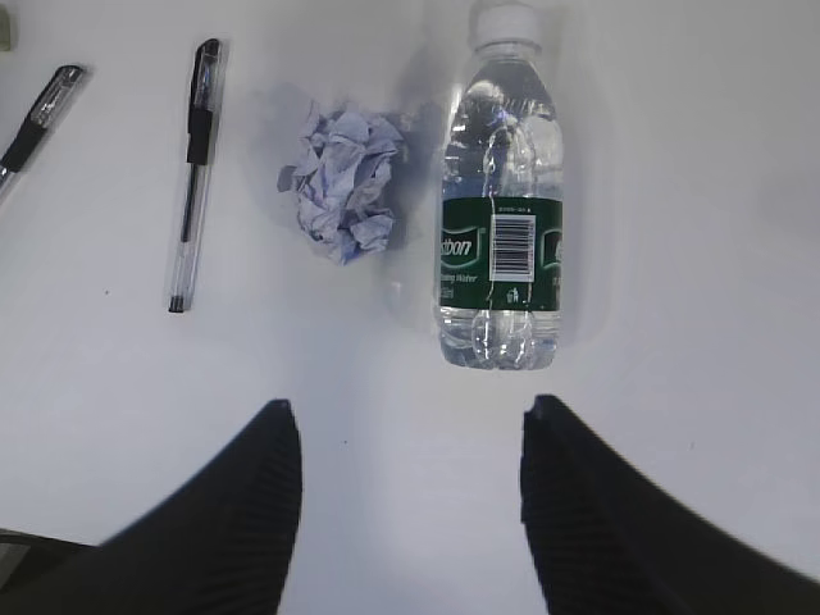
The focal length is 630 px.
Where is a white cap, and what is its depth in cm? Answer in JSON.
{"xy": [508, 22], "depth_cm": 30.6}
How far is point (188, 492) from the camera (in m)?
0.084
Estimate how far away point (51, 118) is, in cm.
35.4
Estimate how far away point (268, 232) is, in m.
0.356
